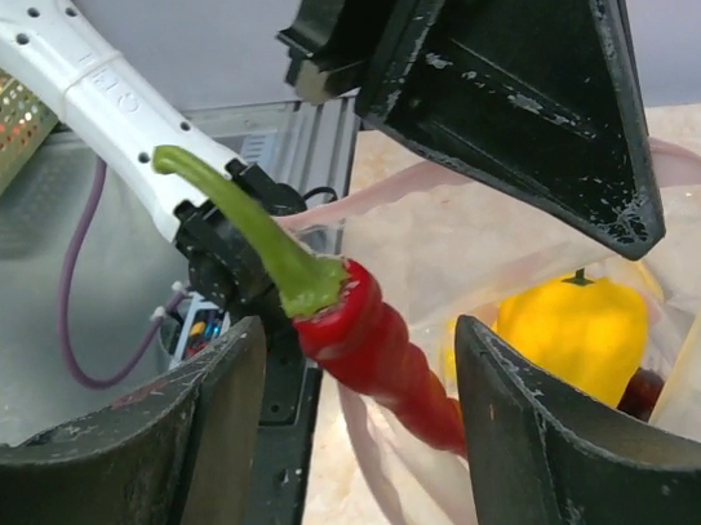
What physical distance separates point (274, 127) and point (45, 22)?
0.328 m

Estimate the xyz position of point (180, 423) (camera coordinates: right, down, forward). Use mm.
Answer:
(-25, 24, 83)

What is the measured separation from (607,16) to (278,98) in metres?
0.618

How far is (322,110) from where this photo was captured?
67.6 cm

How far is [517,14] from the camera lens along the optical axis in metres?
0.127

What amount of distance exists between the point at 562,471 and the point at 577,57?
9.7 cm

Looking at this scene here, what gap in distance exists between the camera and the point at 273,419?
426 mm

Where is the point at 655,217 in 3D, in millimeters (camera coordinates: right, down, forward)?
(78, -11, 138)

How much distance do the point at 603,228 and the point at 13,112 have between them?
0.743 m

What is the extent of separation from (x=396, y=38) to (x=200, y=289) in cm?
31.1

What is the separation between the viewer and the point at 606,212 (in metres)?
0.142

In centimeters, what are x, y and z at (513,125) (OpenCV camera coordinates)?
(4.2, -3.5, 14.1)

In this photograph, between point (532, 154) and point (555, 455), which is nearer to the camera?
point (555, 455)

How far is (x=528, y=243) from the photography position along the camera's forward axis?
487mm

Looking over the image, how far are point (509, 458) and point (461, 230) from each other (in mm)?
431

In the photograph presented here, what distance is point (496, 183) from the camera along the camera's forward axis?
0.147 m

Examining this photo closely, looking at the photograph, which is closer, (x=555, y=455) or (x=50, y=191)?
(x=555, y=455)

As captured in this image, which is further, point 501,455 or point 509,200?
point 509,200

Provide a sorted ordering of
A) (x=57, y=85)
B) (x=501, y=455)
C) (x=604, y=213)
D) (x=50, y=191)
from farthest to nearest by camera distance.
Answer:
(x=50, y=191) → (x=57, y=85) → (x=604, y=213) → (x=501, y=455)

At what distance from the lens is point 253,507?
0.394 m

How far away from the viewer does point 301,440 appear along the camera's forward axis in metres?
0.416

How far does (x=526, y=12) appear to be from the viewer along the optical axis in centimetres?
12.5

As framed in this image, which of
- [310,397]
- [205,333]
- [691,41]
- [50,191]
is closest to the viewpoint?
[310,397]
